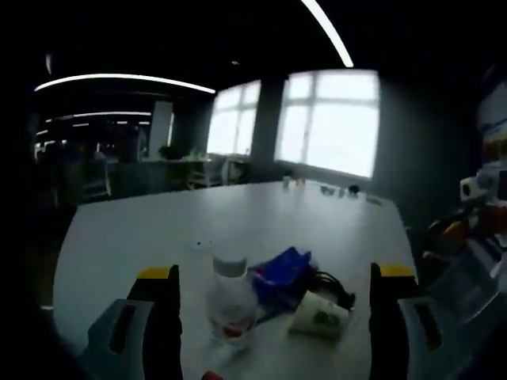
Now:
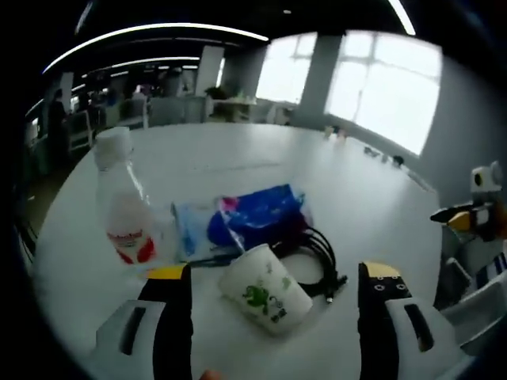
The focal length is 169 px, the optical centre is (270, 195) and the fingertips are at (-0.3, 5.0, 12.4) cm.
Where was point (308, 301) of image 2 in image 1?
[345, 310]
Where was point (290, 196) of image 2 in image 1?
[298, 255]
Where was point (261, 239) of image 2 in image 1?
[294, 290]
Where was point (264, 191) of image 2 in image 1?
[279, 256]
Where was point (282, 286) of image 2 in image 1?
[331, 308]
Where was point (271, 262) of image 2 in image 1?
[318, 299]
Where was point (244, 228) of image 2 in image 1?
[279, 286]
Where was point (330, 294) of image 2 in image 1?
[350, 306]
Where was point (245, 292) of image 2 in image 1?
[313, 320]
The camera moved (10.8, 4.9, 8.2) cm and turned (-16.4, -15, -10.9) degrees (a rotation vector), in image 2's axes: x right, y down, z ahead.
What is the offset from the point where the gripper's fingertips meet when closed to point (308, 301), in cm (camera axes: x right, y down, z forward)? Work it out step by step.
Match in image 1: (345, 310)
Lens distortion: too large to triangulate
Depth ≈ 13.8 cm
Right of the camera ≈ 3.7 cm
Down from the camera ≈ 10.4 cm
From the fingertips = (right, down, depth) - fingertips = (3.7, 10.4, 13.8) - (-0.3, 5.0, 12.4) = (4.0, 5.4, 1.4) cm
Would closing now pinch that exact spot? no
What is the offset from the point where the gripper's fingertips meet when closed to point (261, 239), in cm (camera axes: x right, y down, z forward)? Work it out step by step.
Match in image 1: (294, 290)
Lens distortion: large, but it has little effect on this depth
Corrected for the turn = (294, 290) rotated by (16.4, 15, 10.9) degrees = (323, 244)
Disparity in x = 323 - 261 = 62 px
Pixels from centre = 323 - 270 = 53 px
Depth = (focal length · move right - pixels from centre · move ahead) / disparity = (169 · 10.8 - 53 · 8.2) / 62 = (1825.2 - 434.6) / 62 = 1390.6 / 62 = 22.4 cm
Right of the camera ≈ -1.3 cm
Down from the camera ≈ 6.0 cm
From the fingertips = (right, down, depth) - fingertips = (-1.3, 6.0, 22.4) - (-0.3, 5.0, 12.4) = (-1.0, 1.0, 10.0) cm
Would closing now pinch that exact spot? no
